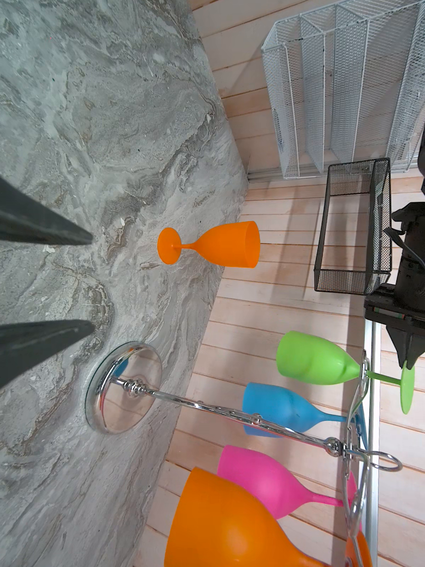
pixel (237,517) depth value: 0.237 meters
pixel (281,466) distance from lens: 0.339 meters
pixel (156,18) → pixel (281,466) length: 0.744 meters
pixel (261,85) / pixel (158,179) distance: 0.454 meters
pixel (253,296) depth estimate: 0.696 meters
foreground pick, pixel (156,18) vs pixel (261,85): Pixel (156,18)
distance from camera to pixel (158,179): 0.445 meters
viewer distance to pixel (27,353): 0.063 meters
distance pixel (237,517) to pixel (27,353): 0.285 meters
